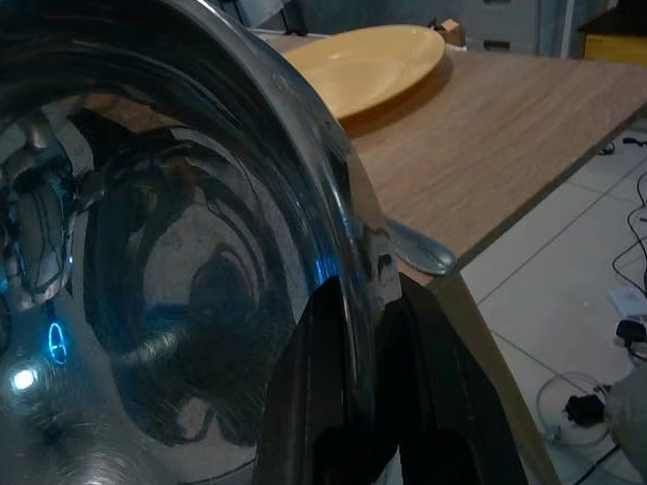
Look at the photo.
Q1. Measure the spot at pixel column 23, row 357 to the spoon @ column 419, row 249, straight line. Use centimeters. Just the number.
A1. 17.1

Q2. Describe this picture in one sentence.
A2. A dark gripper holds the rim of a shiny metal bowl beside a wooden table with a yellow plate and a metal utensil on it, with cables on the tiled floor.

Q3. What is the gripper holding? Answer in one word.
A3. Bowl

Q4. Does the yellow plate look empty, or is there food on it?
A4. The yellow plate looks empty.

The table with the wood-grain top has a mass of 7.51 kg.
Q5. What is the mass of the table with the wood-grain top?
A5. 7.51 kg

